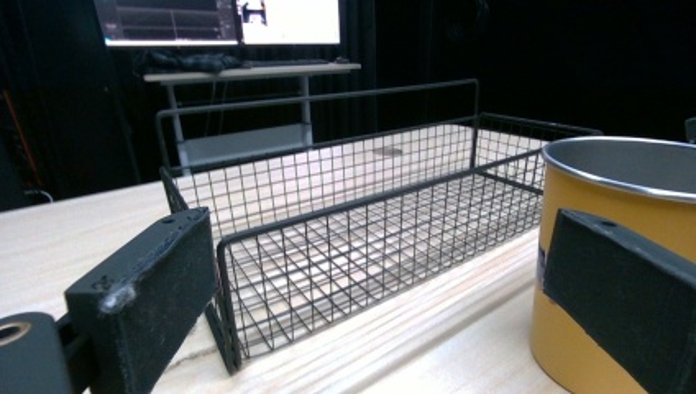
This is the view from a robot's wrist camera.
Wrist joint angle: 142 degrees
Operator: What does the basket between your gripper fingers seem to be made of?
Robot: It seems to be made of black metal wire.
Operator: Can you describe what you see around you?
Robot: A black wire basket sits on a light wood-grain surface, with a yellow cup that has a silvery rim to its right. My two dark gripper fingers reach in from the left and right edges. Behind, there's a small desk with a dark item on top, a lit screen and a dark backdrop.
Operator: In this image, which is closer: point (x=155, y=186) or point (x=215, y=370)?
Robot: point (x=215, y=370)
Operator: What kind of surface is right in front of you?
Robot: It's a pale tabletop with a light wood grain.
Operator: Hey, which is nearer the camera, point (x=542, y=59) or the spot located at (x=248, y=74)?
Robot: point (x=542, y=59)
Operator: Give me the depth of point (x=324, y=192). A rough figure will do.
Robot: 0.44m
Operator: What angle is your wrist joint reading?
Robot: 142 degrees
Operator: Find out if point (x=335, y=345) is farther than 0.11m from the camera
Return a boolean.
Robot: true
